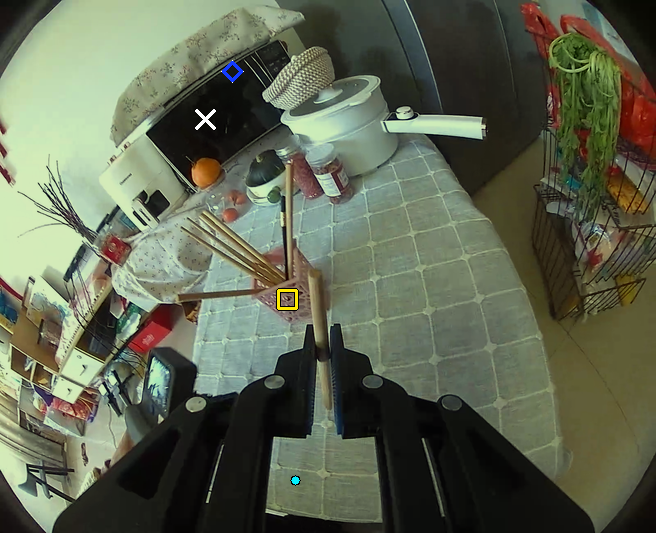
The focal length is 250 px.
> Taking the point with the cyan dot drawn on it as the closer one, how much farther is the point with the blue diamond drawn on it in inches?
Just about 9.2 in.
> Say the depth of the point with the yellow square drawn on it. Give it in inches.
The depth is 13.9 in.
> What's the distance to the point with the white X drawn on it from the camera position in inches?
I'd say 21.4 in.
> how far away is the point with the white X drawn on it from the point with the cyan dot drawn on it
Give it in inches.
~31.8 in
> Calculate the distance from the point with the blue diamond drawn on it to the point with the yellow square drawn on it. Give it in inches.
~24.4 in
